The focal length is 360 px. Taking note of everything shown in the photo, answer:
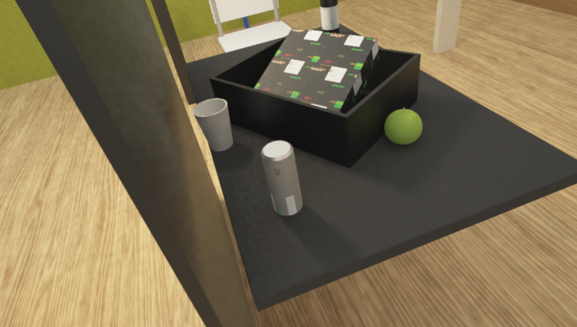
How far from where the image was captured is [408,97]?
2.738 feet

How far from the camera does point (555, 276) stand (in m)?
1.207

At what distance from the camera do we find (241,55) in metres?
1.297

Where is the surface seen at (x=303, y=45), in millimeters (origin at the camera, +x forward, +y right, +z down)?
(852, 36, -279)

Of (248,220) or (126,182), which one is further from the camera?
(248,220)

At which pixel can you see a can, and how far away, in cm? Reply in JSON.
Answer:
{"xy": [282, 177], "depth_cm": 58.3}

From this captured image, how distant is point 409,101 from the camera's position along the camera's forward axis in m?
0.847

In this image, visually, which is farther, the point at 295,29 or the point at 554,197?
the point at 554,197

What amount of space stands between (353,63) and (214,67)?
2.057 feet

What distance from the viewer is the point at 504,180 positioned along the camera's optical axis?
0.634m

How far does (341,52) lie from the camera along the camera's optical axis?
0.806 metres

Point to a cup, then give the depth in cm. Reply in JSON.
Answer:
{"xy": [214, 123], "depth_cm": 78.2}

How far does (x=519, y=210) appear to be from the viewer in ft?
4.731

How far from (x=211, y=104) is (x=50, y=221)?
4.930ft

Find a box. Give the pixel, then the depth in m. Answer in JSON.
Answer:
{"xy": [321, 69], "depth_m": 0.799}

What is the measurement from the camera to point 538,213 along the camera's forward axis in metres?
1.418

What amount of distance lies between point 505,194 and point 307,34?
1.809ft

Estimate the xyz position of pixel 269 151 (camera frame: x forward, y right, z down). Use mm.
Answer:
(577, -30, -19)

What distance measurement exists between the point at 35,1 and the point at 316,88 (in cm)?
58.7

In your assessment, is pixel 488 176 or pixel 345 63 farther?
pixel 345 63
